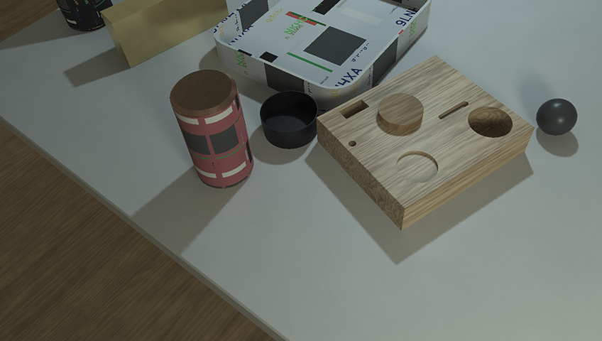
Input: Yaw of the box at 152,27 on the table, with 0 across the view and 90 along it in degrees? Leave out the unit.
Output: 39
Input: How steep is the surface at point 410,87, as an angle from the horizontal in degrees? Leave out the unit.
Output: 0
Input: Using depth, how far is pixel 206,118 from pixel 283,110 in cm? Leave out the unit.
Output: 17.1
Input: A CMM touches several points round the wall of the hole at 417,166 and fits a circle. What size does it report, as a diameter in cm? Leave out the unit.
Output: 4.2
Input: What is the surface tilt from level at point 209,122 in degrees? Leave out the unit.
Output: 90
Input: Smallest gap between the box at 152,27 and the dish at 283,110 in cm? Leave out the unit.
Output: 20.9
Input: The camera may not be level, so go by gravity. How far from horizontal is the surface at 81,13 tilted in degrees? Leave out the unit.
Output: 90
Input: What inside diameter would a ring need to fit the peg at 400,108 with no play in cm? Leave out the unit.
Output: 4.9
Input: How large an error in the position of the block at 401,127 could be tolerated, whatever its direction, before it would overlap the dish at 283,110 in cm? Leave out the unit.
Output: 0.5
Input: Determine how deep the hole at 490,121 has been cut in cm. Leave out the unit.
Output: 3.2
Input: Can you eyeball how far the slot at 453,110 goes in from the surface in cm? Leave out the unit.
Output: 0.5
